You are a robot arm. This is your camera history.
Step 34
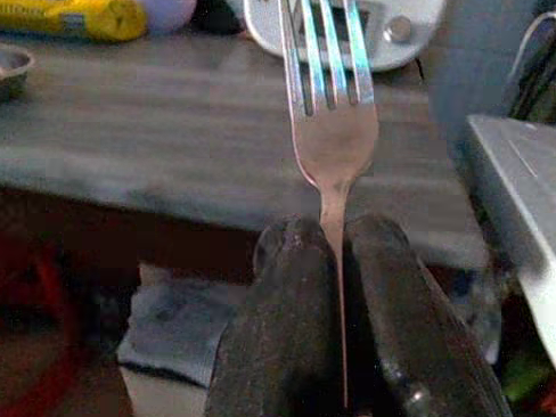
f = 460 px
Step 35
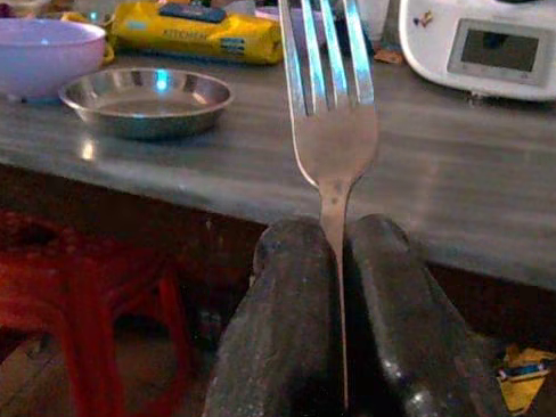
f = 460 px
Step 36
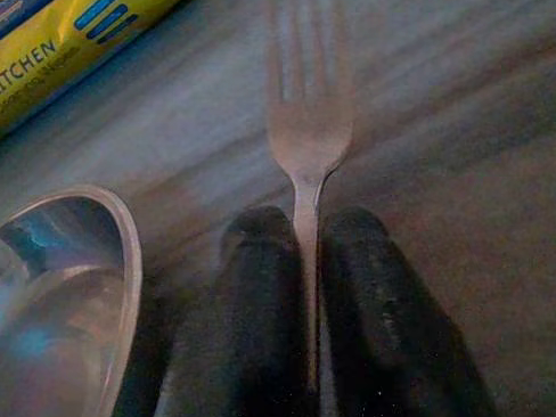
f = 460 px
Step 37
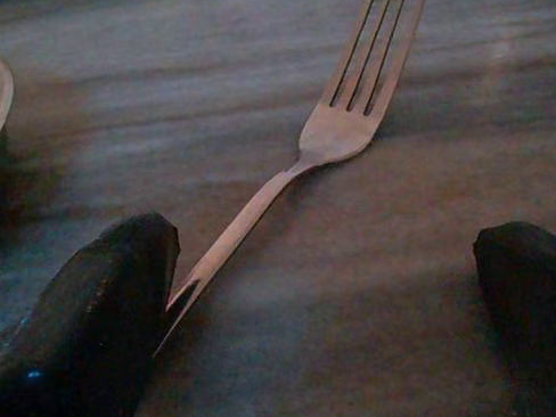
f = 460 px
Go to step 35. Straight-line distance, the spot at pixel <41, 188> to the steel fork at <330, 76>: 33.5 cm.
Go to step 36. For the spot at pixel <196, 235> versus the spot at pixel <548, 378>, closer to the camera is the spot at pixel <548, 378>.
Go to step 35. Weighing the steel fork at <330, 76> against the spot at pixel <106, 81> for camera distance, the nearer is the steel fork at <330, 76>.
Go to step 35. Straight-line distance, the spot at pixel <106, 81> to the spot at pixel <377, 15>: 54.5 cm.
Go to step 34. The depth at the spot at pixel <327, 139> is 12.1 cm.
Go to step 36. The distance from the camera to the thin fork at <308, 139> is 13.8 cm.
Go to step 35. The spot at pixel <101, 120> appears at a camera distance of 38.9 cm.
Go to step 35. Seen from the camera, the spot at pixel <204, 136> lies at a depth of 41.7 cm.
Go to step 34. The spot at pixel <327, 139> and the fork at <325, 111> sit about 1.0 cm from each other.
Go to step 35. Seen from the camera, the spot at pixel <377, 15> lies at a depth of 81.6 cm.
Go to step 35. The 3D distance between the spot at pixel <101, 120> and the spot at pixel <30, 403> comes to 80.8 cm.
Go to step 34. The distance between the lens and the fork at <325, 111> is 12.6 cm.
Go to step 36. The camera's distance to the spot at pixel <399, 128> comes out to 12.0 cm.
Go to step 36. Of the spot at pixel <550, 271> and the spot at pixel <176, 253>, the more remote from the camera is the spot at pixel <176, 253>.
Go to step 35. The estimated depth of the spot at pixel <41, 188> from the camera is 38.8 cm.
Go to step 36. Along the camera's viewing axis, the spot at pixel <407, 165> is 11.2 cm out.
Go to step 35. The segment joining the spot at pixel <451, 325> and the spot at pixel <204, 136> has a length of 37.4 cm.
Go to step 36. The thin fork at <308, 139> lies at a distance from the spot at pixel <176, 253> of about 5.6 cm.
